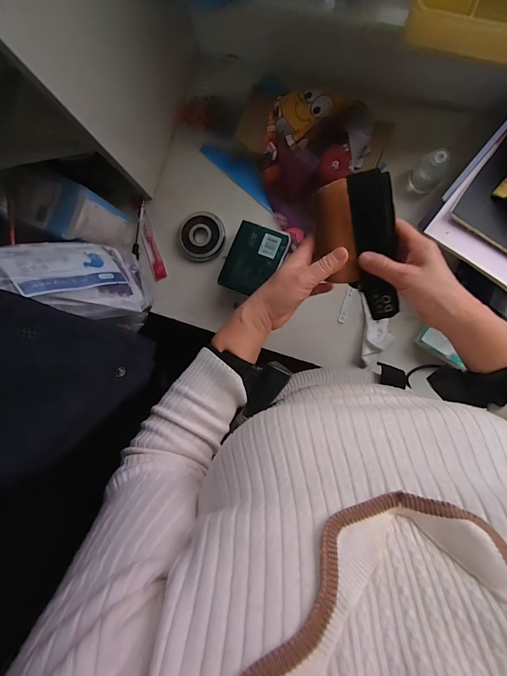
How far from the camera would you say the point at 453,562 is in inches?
6.81

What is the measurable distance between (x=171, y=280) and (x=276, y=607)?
0.545 metres

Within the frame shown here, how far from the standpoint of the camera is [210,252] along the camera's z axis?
0.609 meters

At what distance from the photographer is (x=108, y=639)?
0.151 metres

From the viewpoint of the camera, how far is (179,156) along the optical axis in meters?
0.623

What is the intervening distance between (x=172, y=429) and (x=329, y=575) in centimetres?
21.4

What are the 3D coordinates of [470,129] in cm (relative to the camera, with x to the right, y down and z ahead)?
(36.7, -35.3, 54.7)

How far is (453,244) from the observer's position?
444 mm

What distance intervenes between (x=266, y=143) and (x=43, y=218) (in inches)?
15.29

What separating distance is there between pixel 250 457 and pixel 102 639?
0.414 feet

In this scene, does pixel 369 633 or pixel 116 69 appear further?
pixel 116 69

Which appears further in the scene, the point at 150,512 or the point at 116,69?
the point at 116,69

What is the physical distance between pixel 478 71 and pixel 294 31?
0.959ft

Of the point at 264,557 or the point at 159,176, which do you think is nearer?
the point at 264,557

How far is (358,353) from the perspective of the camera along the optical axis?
0.567 metres

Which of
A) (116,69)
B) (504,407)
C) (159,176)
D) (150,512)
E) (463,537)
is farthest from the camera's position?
(159,176)

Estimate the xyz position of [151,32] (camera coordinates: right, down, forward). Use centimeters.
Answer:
(-16.4, -48.9, 52.1)

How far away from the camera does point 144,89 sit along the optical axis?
54.5cm

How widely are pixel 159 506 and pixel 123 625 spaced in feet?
0.298

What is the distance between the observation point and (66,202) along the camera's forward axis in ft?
1.702

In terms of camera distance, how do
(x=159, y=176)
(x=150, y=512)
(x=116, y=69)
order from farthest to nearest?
1. (x=159, y=176)
2. (x=116, y=69)
3. (x=150, y=512)

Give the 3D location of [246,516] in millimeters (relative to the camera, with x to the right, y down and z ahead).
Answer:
(-4, 107, 199)

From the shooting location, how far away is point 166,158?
2.037 ft
